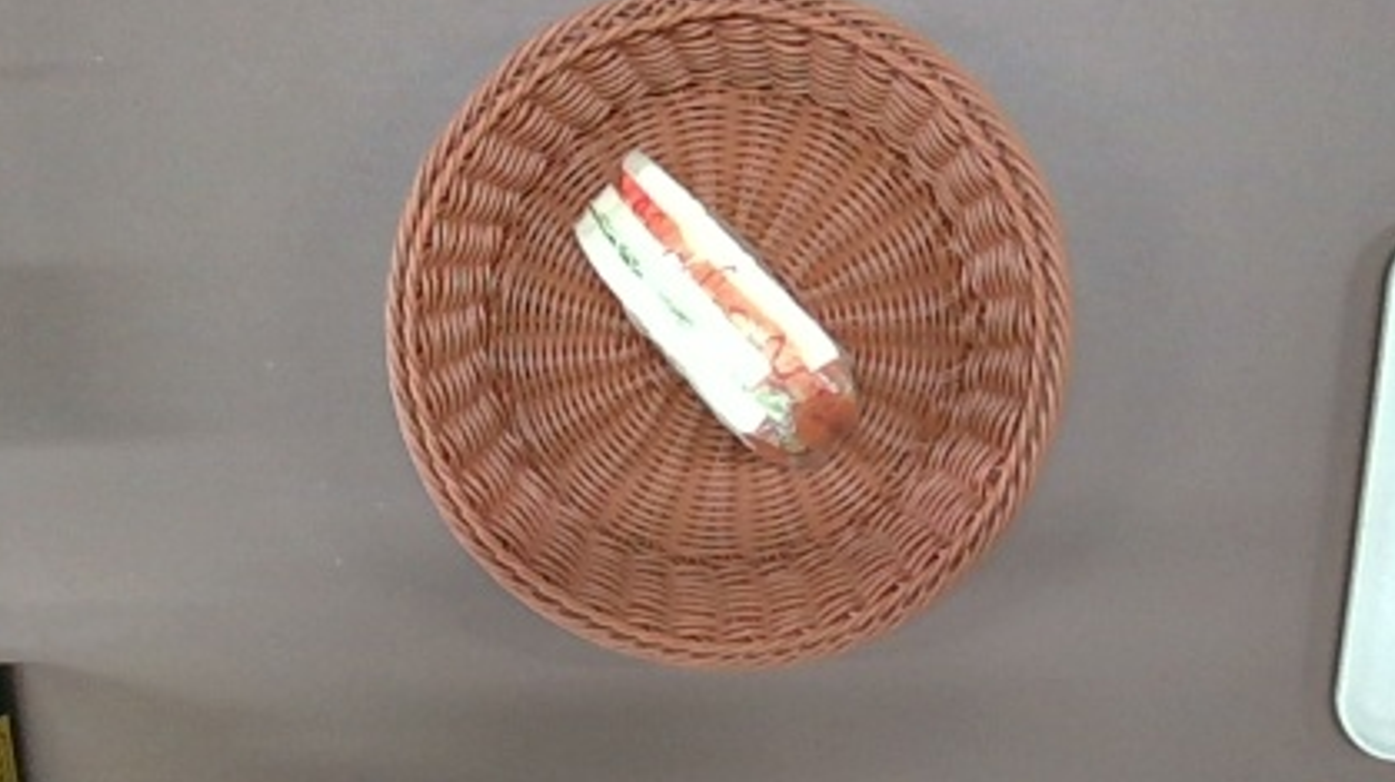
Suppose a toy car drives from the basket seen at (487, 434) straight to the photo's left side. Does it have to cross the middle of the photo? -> no
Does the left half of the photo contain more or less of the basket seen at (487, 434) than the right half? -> more
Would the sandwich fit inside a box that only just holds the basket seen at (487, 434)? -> yes
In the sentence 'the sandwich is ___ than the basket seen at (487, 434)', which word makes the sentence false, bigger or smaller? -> bigger
